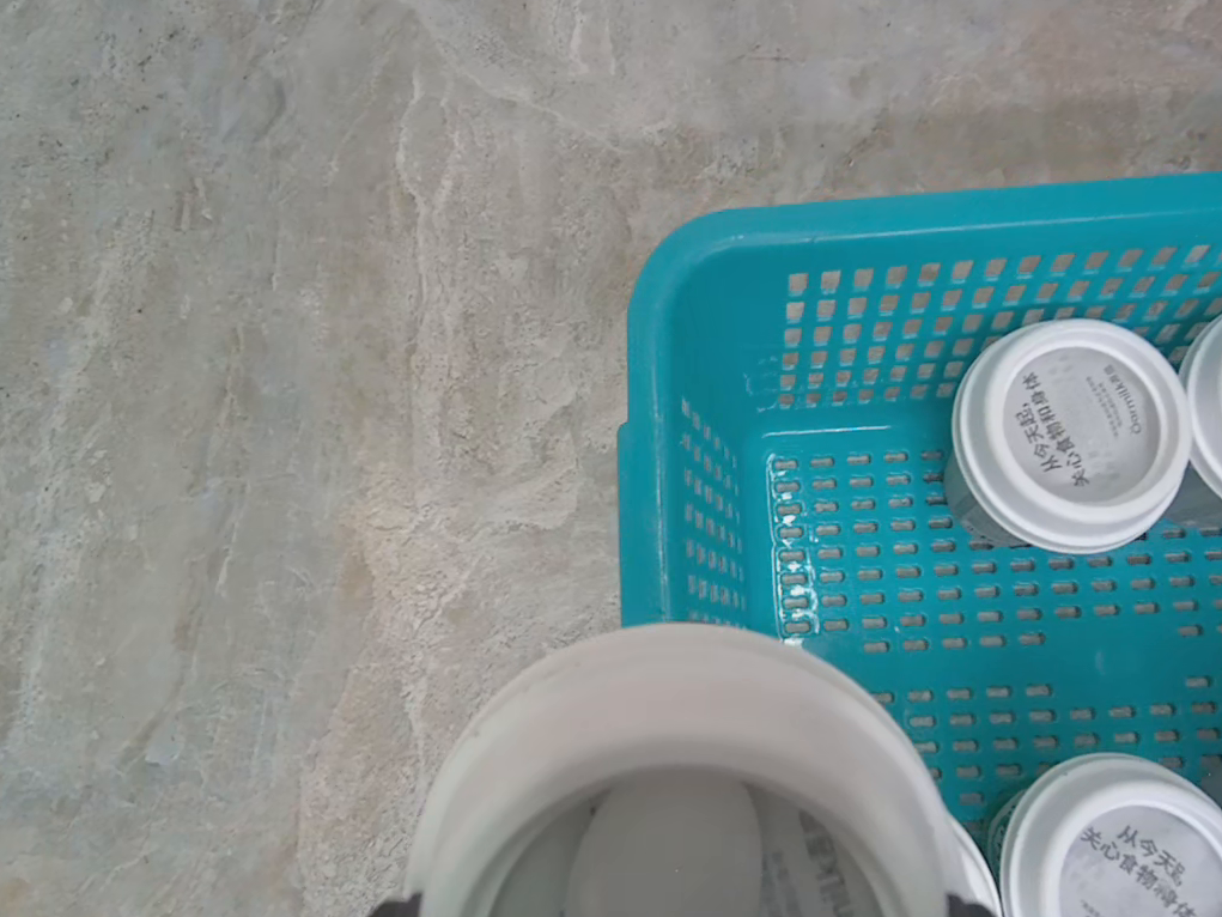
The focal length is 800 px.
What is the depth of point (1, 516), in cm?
34.5
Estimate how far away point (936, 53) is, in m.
0.367
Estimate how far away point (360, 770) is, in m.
0.314
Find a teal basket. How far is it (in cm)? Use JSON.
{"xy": [1197, 648], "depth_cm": 30.4}
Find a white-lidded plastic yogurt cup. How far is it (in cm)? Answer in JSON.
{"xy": [1070, 404], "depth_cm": 26.1}
